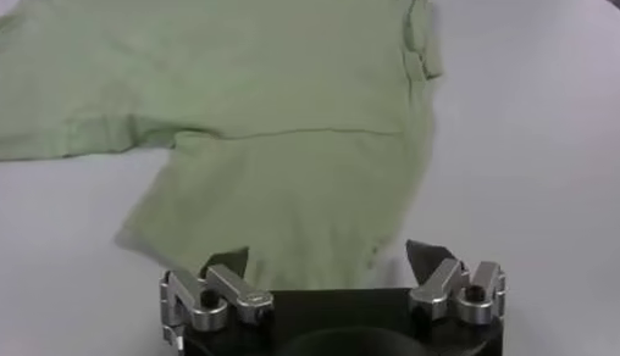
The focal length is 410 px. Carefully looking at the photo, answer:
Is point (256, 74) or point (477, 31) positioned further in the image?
point (477, 31)

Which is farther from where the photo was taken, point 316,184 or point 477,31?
point 477,31

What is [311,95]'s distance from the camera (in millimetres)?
375

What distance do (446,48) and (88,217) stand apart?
1.237 ft

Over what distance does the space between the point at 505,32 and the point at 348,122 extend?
9.96 inches

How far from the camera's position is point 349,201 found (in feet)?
0.91

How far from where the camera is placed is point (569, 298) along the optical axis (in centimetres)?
22.1

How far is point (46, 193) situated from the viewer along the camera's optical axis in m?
0.30

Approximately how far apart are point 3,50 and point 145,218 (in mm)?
365

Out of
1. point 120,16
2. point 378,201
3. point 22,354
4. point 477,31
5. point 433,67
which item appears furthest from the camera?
point 120,16

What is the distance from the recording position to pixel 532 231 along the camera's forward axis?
255mm

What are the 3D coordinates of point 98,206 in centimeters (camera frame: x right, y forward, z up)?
(-15.0, 28.9, -2.0)

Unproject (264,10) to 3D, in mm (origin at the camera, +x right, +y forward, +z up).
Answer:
(-60, 526, 220)

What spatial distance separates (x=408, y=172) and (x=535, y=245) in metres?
0.10

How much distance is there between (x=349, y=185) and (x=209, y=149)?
0.12 metres

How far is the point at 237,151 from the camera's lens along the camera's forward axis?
1.053 feet

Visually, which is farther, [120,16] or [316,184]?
[120,16]

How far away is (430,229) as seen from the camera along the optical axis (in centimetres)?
26.0

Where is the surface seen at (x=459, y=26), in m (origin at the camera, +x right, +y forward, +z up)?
(0.177, 0.469, 0.180)

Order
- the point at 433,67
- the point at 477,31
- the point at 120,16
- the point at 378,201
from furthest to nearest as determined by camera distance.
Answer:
the point at 120,16 → the point at 477,31 → the point at 433,67 → the point at 378,201

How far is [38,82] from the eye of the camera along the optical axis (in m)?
0.42

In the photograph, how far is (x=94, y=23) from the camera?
52.1 cm

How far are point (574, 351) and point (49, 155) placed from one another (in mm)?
382
